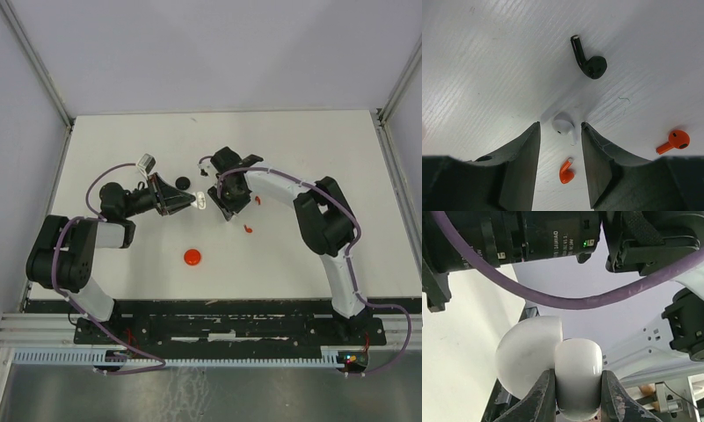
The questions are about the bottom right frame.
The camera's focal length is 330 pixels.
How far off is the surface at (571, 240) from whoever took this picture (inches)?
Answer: The camera is separated from the surface at (571, 240) by 8.3 inches.
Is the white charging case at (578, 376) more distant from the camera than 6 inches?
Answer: no
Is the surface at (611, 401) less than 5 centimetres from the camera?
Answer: no
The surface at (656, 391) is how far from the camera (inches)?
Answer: Relative to the camera, the surface at (656, 391) sits at a depth of 45.5 inches.
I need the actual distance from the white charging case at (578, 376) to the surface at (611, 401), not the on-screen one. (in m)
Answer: The distance of the white charging case at (578, 376) from the surface at (611, 401) is about 0.030 metres.
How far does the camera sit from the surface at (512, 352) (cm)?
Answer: From the viewpoint of this photo, the surface at (512, 352) is 14.6 centimetres away.
